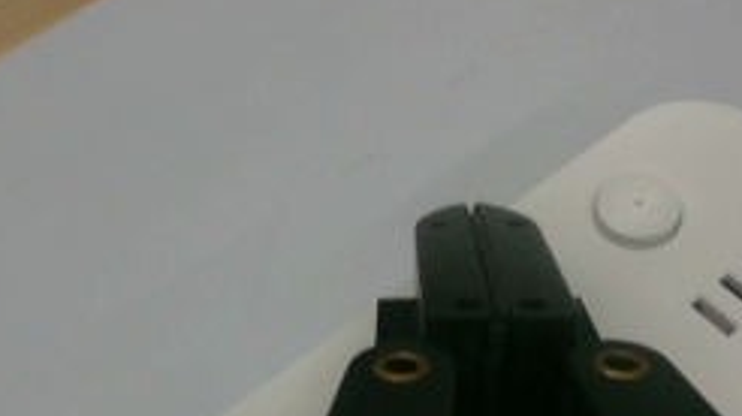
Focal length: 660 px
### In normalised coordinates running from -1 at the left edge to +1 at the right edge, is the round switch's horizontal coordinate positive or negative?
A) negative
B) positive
B

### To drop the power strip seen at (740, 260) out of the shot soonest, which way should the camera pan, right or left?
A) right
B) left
B

